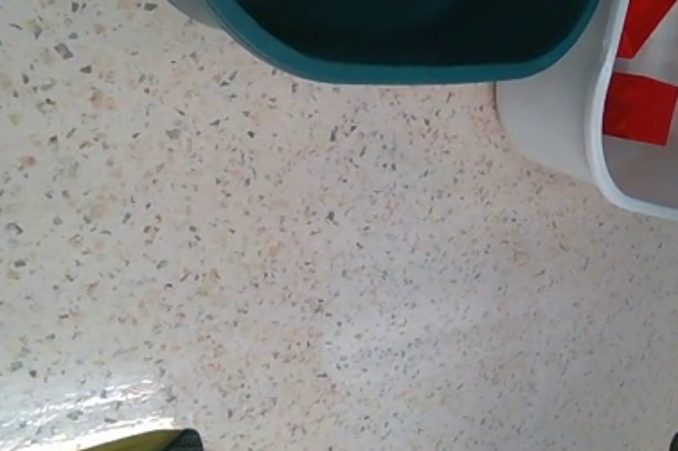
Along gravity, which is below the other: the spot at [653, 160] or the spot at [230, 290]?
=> the spot at [230, 290]
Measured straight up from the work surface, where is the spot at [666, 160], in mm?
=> 28 mm
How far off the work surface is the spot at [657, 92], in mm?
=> 35 mm
